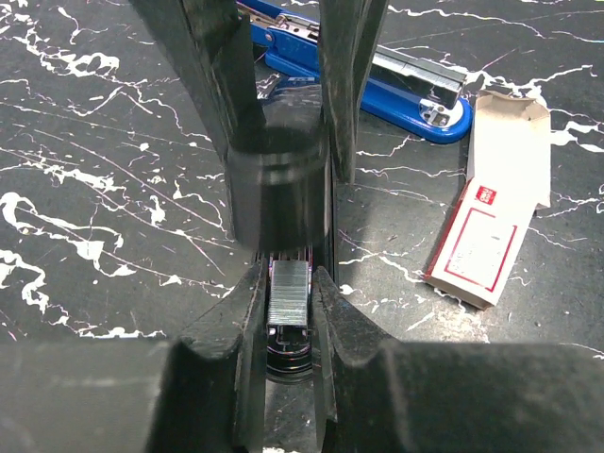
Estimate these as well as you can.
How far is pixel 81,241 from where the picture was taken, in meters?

0.242 meters.

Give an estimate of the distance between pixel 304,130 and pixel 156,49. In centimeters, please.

24.3 centimeters.

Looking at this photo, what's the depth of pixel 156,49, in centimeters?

29.5 centimeters.

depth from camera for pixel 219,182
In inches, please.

9.8 inches.

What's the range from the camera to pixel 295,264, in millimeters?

122 millimeters.

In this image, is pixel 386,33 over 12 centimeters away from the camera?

Yes.

